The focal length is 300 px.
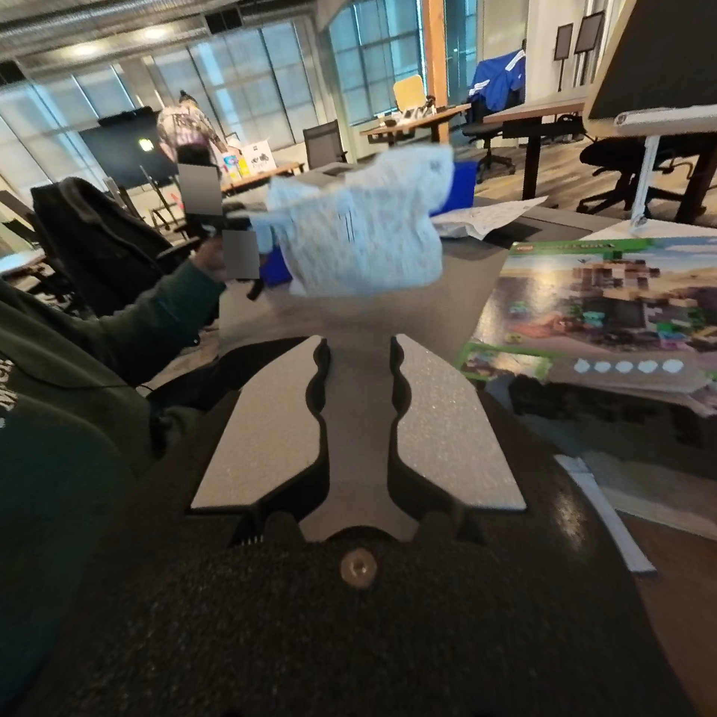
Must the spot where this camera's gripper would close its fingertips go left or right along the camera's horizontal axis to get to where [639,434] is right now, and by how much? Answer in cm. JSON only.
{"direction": "right", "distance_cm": 22.9}

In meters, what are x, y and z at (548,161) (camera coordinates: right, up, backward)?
(2.265, 2.354, -3.595)

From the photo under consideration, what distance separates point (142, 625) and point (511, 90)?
4.796m

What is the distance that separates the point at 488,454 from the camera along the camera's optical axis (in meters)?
0.074

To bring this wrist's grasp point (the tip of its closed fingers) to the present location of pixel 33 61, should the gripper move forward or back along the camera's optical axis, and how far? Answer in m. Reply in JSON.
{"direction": "forward", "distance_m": 4.480}

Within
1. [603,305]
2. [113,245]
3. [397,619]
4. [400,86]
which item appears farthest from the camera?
[400,86]

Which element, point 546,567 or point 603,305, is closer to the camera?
point 546,567

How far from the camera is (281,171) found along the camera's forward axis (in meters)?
2.684

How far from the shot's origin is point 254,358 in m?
0.447

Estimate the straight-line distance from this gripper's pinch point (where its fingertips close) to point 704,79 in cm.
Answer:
53.4

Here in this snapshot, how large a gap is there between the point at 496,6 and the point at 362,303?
246.91 inches

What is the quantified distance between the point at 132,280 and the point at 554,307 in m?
1.403

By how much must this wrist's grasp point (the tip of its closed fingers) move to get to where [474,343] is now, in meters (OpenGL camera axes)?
(0.095, 0.004, -0.104)

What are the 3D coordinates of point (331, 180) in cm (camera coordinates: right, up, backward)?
(-12.9, 83.5, -140.9)

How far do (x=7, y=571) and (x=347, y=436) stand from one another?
246mm

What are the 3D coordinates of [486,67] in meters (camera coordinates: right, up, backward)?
(1.435, 3.271, -3.385)

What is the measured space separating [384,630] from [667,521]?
0.867 ft

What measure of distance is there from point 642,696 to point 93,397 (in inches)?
15.58

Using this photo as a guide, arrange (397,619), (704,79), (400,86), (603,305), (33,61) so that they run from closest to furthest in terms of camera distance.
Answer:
(397,619) → (603,305) → (704,79) → (400,86) → (33,61)

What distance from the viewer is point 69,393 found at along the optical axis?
28.3cm

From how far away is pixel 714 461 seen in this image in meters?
0.218

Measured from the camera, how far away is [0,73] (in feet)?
15.074

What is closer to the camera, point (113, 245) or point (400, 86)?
point (113, 245)

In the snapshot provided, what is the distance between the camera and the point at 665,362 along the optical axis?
0.164 meters

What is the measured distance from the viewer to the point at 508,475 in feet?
0.226

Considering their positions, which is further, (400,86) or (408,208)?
(400,86)

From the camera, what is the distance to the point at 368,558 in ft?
0.169
